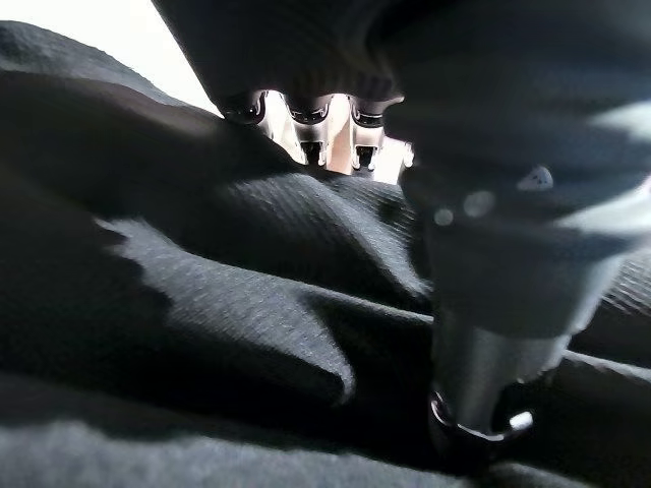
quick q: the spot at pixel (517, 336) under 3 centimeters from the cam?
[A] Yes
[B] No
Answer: B
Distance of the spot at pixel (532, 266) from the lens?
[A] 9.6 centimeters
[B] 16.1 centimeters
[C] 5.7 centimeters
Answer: C
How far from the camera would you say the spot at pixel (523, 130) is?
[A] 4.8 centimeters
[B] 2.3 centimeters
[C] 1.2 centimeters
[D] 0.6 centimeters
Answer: A
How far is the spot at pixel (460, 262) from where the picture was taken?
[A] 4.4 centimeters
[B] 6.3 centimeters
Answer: B
